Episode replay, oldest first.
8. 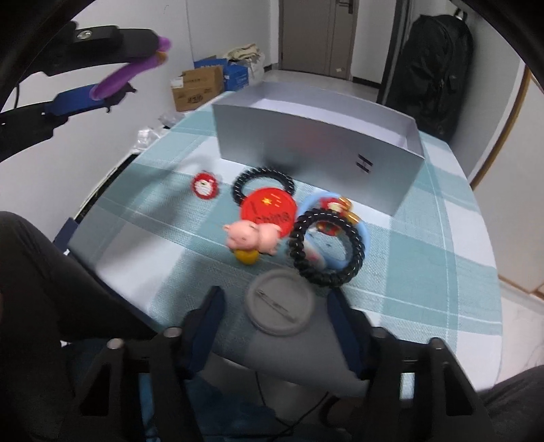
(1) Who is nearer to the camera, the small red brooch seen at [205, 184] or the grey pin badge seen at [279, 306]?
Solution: The grey pin badge is nearer.
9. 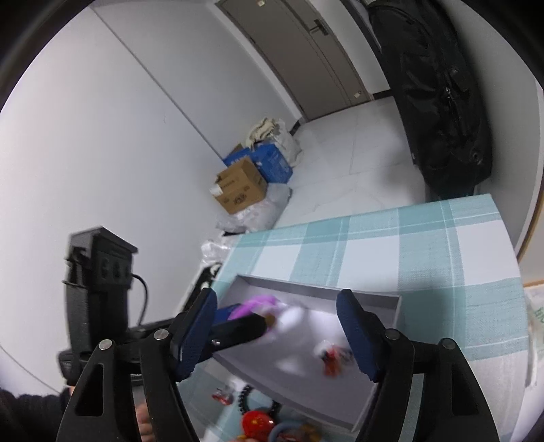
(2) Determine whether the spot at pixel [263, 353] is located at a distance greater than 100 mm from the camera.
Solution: yes
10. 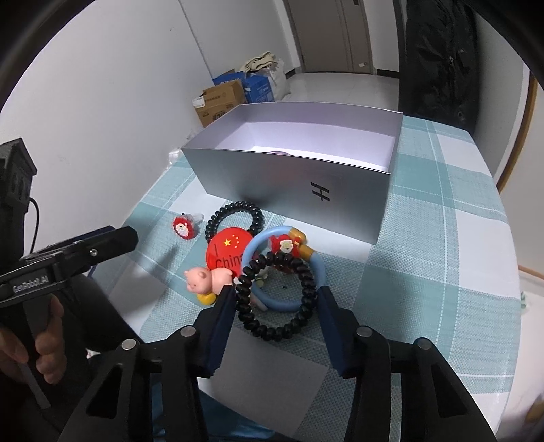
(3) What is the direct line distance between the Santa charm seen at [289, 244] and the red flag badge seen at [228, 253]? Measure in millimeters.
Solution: It's about 49 mm.
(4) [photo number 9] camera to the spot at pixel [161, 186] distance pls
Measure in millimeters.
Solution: 986 mm from the camera.
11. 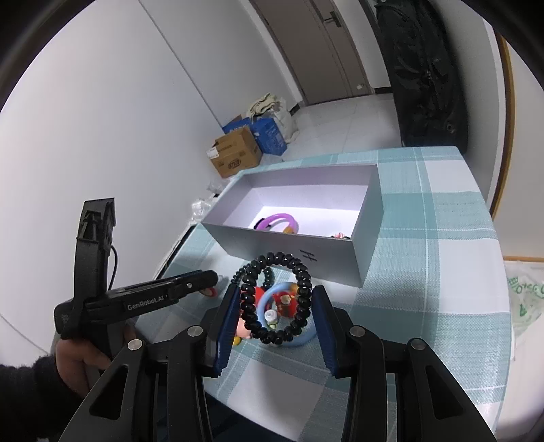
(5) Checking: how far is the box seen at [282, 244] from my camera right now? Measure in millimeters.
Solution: The box seen at [282, 244] sits about 176 mm away.
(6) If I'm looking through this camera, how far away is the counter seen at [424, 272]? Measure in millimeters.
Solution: The camera is 146 mm from the counter seen at [424, 272].
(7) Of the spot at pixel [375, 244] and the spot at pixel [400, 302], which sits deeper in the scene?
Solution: I'd go with the spot at pixel [375, 244].
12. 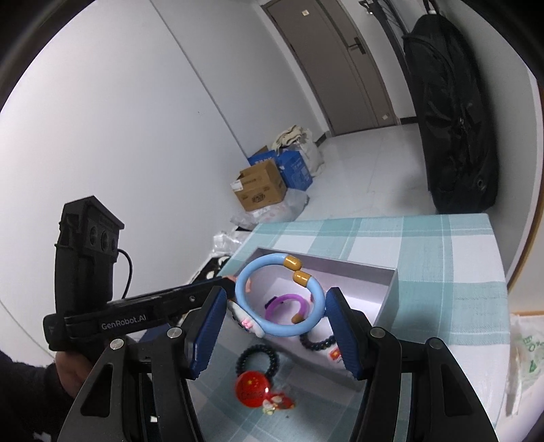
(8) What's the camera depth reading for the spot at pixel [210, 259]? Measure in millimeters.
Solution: I'd say 1189 mm.
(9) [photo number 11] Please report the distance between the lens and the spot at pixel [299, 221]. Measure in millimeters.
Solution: Around 259 mm.
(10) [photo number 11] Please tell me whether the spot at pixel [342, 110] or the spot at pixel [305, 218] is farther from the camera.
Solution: The spot at pixel [342, 110] is further away.
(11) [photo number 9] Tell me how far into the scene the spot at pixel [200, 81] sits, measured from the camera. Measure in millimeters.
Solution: 1180 mm or so.
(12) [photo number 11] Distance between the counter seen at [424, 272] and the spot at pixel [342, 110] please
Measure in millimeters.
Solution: Somewhere around 2056 mm.
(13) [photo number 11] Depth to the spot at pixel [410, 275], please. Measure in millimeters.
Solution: It's roughly 152 mm from the lens.
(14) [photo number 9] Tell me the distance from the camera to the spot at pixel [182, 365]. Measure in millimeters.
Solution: Somewhere near 62 mm.
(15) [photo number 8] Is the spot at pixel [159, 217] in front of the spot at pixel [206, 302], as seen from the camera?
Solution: no
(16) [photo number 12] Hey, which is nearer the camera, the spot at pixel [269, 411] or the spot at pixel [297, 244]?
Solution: The spot at pixel [269, 411] is closest.
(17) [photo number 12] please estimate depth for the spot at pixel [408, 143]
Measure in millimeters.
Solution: The depth is 1361 mm.
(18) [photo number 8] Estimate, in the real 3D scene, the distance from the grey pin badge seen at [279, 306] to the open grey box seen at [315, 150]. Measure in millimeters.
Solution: 116 mm or so.
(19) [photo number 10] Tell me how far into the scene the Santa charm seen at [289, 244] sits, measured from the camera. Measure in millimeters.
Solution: Approximately 130 mm.
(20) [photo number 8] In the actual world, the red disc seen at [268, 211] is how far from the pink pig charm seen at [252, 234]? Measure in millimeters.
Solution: Around 31 mm.
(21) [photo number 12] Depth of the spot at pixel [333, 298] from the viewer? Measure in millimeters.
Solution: Maybe 103 mm.
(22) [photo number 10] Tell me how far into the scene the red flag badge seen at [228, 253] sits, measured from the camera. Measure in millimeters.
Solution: Roughly 152 mm from the viewpoint.
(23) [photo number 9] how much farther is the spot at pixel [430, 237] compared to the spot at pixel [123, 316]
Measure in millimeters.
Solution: Depth difference is 56 mm.
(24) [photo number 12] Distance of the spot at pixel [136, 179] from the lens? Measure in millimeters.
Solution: Its depth is about 852 mm.
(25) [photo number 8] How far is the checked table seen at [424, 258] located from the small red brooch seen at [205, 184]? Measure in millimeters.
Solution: approx 190 mm
